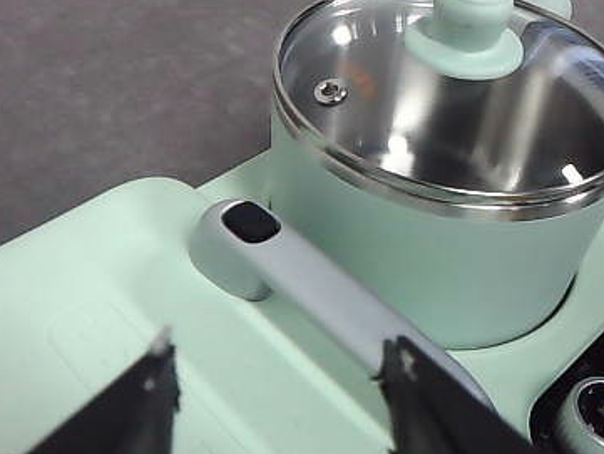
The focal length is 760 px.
**Question:** At what distance from the camera does the point at (138, 4) appear? Tell me briefly.
**Answer:** Close to 628 mm.

**Question:** At what distance from the camera does the point at (425, 24) appear? Tell me briefly.
**Answer:** Close to 319 mm.

**Question:** At what distance from the camera does the point at (246, 19) appear? Tell me briefly.
**Answer:** Close to 622 mm.

**Question:** At what distance from the camera does the point at (149, 109) appear? Tell me briefly.
**Answer:** Close to 530 mm.

**Question:** At what distance from the camera does the point at (288, 30) appear? Tell me briefly.
**Answer:** Close to 332 mm.

**Question:** At what distance from the camera does the point at (276, 233) appear? Tell me briefly.
**Answer:** Close to 286 mm.

